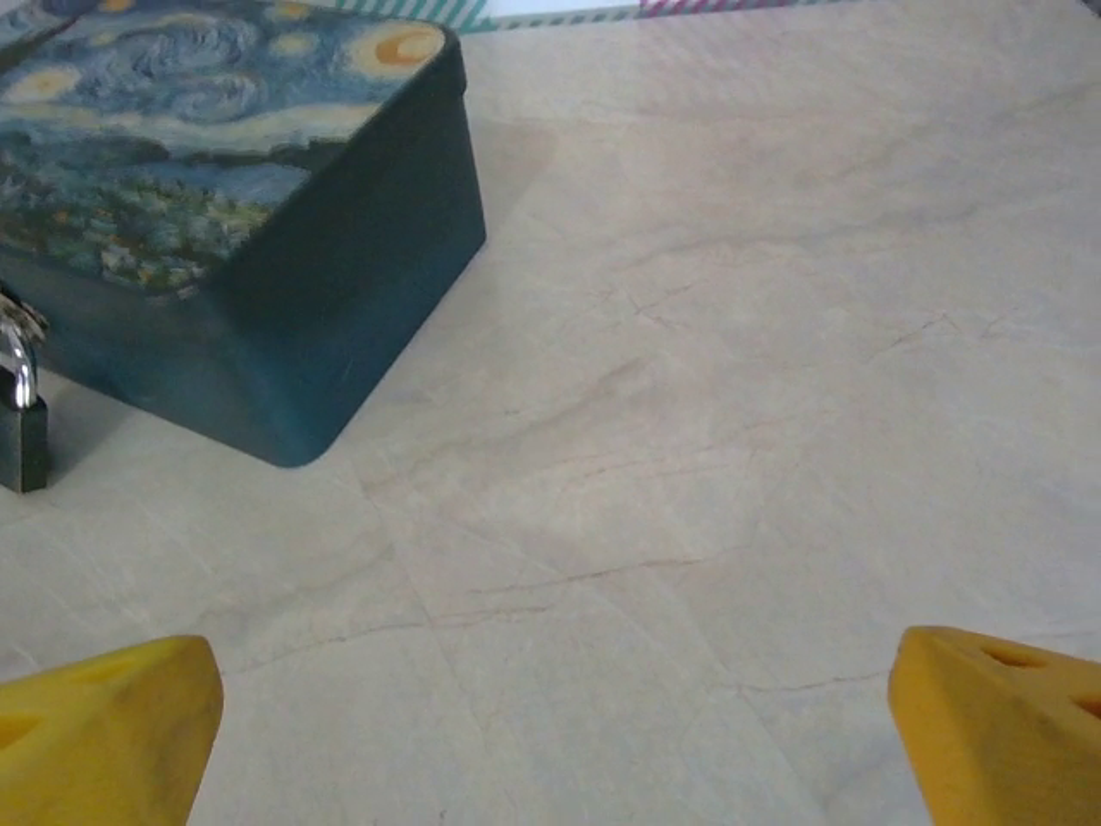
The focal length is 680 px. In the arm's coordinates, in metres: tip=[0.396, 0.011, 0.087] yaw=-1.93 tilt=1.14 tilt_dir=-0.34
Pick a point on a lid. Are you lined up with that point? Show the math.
Lid: at (162, 121)
Going straight down, the gripper lands at: (572, 777)
Gap right in the picture: about -0.108 m
Gap up in the picture: about 0.153 m
Picture right, in the arm's axes = (cos(yaw), sin(yaw)) = (cos(-1.93), sin(-1.93)) = (-0.352, -0.936)
Picture up, in the arm's axes = (-sin(yaw), cos(yaw)) = (0.936, -0.352)
Move = gap right * picture right + gap up * picture up = -0.108 * (-0.352, -0.936) + 0.153 * (0.936, -0.352) = (0.181, 0.047) m
Goal = tip + move = (0.396, 0.011) + (0.181, 0.047) = (0.577, 0.058) m
Distance to move = sqrt(0.181^2 + 0.047^2) = 0.187 m
Lined up (within 0.02 m)? 0.187 >= 0.02, so no
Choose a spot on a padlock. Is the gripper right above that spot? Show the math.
Padlock: at (31, 477)
Going straight down, the gripper lands at: (572, 777)
Gap right in the picture: about -0.160 m
Gap up in the picture: about 0.083 m
Picture right, in the arm's axes = (cos(yaw), sin(yaw)) = (cos(-1.93), sin(-1.93)) = (-0.352, -0.936)
Picture up, in the arm's axes = (-sin(yaw), cos(yaw)) = (0.936, -0.352)
Move = gap right * picture right + gap up * picture up = -0.160 * (-0.352, -0.936) + 0.083 * (0.936, -0.352) = (0.134, 0.121) m
Goal = tip + move = (0.396, 0.011) + (0.134, 0.121) = (0.530, 0.132) m
Distance to move = sqrt(0.134^2 + 0.121^2) = 0.181 m
Lined up (within 0.02 m)? 0.181 >= 0.02, so no
